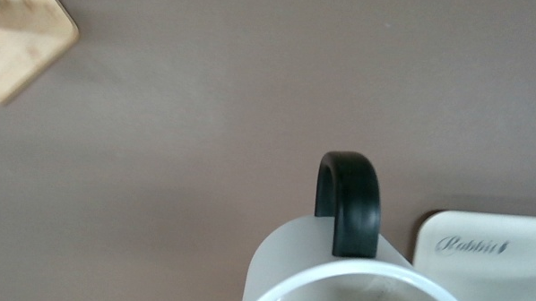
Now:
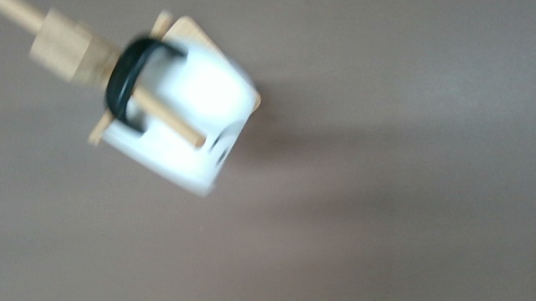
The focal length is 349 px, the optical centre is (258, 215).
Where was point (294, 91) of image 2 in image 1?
[116, 27]
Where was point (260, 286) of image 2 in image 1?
[69, 252]
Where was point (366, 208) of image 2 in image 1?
[191, 181]
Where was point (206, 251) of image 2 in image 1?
[13, 201]
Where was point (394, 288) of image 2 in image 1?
[220, 283]
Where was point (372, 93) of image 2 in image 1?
[205, 43]
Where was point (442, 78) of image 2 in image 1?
[290, 36]
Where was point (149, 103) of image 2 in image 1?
out of view
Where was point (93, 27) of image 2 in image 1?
out of view
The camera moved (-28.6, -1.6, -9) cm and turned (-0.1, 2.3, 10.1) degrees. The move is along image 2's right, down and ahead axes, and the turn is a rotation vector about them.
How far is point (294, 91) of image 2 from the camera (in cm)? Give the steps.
Match in image 1: (116, 27)
Lens distortion: small
With the camera's turn undone = (116, 27) rotated by (0.1, -2.3, -10.1) degrees = (68, 52)
Parallax in x = 68 - 294 = -226 px
Pixels from centre = 68 - 258 = -190 px
Depth = (focal length · move right - pixels from centre · move ahead) / parallax = (349 · (-28.6) - (-190) · (-9)) / (-226) = (-9981.4 - 1710) / (-226) = -11691.4 / (-226) = 51.7 cm
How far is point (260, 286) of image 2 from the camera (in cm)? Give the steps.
Match in image 1: (69, 252)
Lens distortion: small
With the camera's turn undone = (69, 252) rotated by (0.1, -2.3, -10.1) degrees = (60, 287)
Parallax in x = 60 - 260 = -200 px
Pixels from centre = 60 - 258 = -198 px
Depth = (focal length · move right - pixels from centre · move ahead) / parallax = (349 · (-28.6) - (-198) · (-9)) / (-200) = (-9981.4 - 1782) / (-200) = -11763.4 / (-200) = 58.8 cm
